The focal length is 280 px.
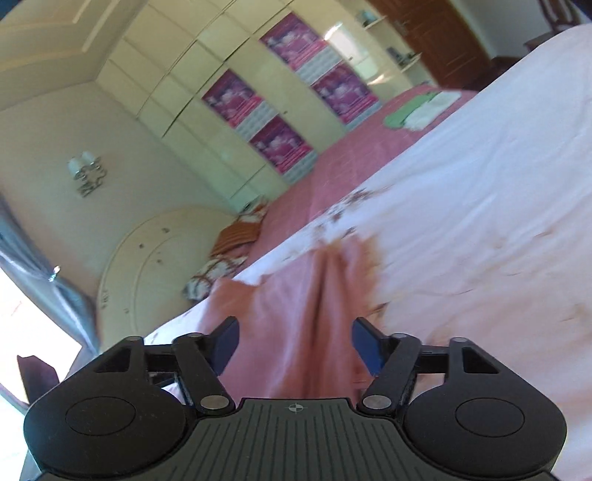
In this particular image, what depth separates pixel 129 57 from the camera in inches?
69.67

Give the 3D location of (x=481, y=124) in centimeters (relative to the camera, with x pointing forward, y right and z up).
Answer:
(26.5, 23.7, 16.8)

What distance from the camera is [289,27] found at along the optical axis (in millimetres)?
1698

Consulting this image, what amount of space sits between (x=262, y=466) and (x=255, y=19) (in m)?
2.59

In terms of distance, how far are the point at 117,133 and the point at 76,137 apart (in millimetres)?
440

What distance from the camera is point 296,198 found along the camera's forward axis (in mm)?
1784

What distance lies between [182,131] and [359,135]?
1688 millimetres

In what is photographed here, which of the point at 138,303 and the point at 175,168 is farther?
the point at 175,168

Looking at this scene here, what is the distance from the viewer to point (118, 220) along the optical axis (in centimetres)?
160.1

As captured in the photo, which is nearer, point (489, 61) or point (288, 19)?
point (288, 19)

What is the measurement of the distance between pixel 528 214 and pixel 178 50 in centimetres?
272.4

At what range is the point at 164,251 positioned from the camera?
68.28 inches

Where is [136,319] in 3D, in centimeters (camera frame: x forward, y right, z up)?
(132.2, -88.3, -34.9)

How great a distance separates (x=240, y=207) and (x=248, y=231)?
3.046 ft

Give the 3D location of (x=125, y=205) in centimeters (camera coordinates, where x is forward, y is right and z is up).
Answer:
(169.8, -122.6, 36.2)

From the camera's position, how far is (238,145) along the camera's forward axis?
236.0cm

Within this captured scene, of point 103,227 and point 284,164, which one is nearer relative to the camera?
point 103,227

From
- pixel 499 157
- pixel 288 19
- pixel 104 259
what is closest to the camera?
pixel 499 157

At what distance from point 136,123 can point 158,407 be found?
9.596ft

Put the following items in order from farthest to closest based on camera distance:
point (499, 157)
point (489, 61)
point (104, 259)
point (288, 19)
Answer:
point (489, 61) > point (288, 19) > point (104, 259) > point (499, 157)

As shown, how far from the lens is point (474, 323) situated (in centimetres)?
15.3

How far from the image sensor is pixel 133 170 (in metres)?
1.89

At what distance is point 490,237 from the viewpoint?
0.598 ft
